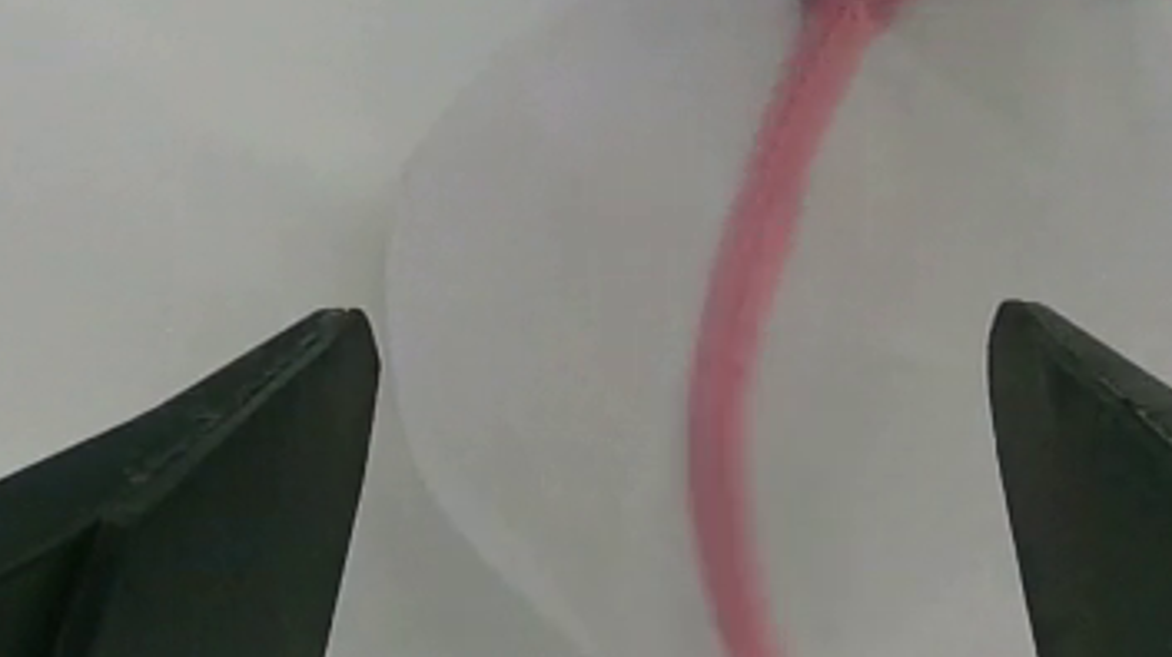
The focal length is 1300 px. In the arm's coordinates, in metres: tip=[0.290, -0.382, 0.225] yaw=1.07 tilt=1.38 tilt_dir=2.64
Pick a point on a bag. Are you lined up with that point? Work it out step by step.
Bag: pixel (712, 237)
Where the gripper would land if lowered straight down: (646, 643)
Offset right in the image ≈ 0.017 m
Offset up in the image ≈ 0.111 m
Image right, in the arm's axes = (cos(yaw), sin(yaw)) = (cos(1.07), sin(1.07)) = (0.480, 0.877)
Image up, in the arm's axes = (-sin(yaw), cos(yaw)) = (-0.877, 0.480)
Move = offset right × image right + offset up × image up = 0.017 × (0.480, 0.877) + 0.111 × (-0.877, 0.480) = (-0.089, 0.068) m
Goal = tip + move = (0.290, -0.382) + (-0.089, 0.068) = (0.201, -0.314) m
Length of the move = √((-0.089)² + 0.068²) = 0.112 m
Lined up (within 0.02 m)? 0.112 ≥ 0.02, so no
